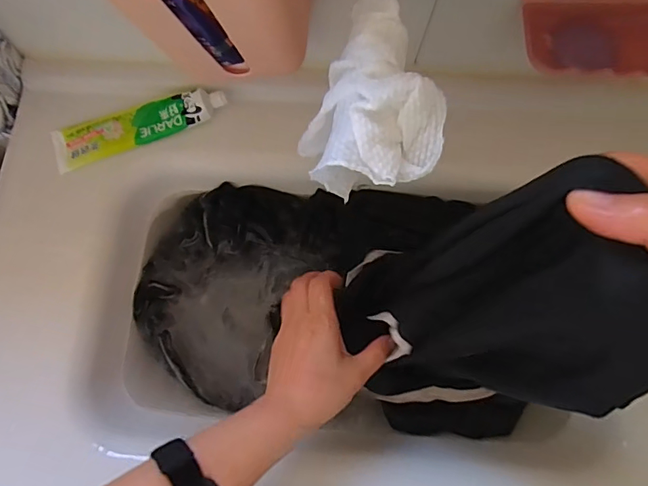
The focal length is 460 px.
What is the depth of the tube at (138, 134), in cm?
53.7
